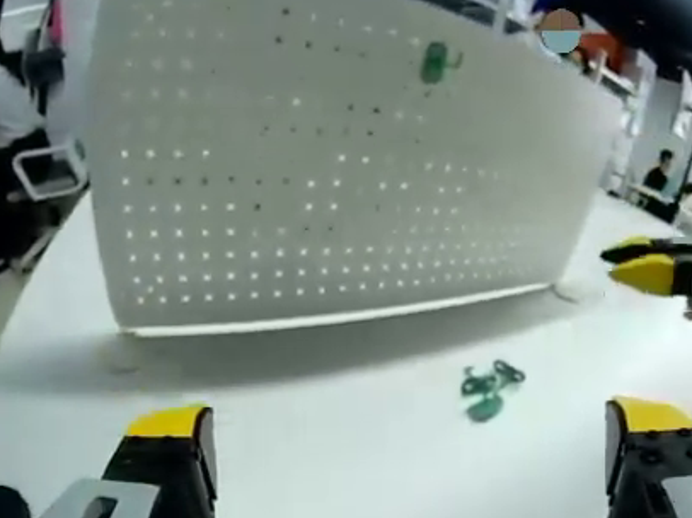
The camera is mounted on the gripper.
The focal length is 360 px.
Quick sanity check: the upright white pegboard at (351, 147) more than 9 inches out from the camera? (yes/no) yes
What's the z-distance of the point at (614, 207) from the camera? 1373 millimeters.
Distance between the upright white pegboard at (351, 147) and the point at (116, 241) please Somewhere around 251 millimeters.
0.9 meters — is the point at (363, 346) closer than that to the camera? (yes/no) yes
